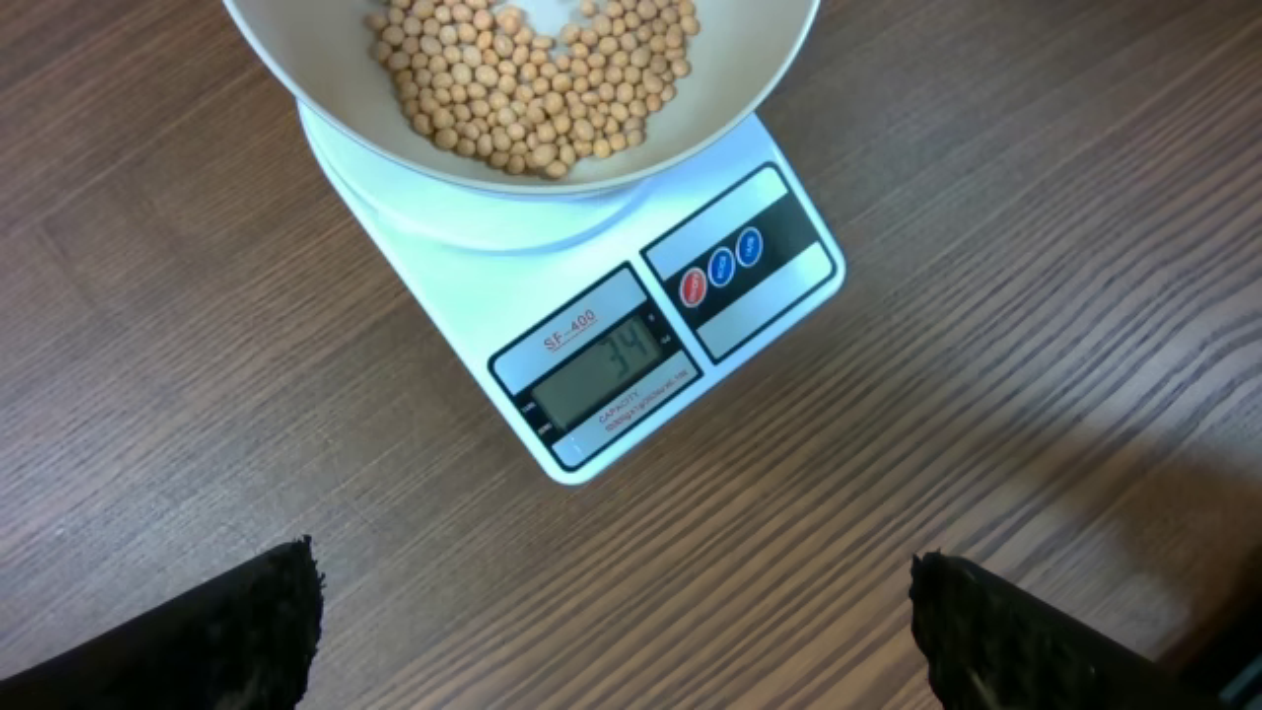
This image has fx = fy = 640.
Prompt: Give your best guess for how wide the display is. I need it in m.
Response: About 0.019 m across.

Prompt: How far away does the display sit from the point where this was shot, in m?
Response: I'd say 0.251 m.

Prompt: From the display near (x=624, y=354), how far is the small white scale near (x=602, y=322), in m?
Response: The distance is about 0.015 m.

